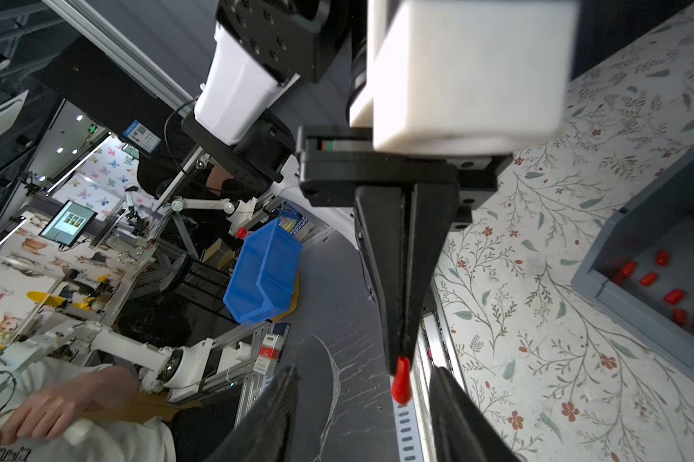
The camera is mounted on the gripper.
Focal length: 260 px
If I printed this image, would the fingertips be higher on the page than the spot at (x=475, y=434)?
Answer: Yes
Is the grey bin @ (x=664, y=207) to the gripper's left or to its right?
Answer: Right
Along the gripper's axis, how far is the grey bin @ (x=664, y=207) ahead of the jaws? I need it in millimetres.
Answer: About 233 mm
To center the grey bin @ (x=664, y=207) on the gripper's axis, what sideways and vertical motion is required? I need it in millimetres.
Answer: Right 352 mm, down 28 mm
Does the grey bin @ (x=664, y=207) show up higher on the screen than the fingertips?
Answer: Yes
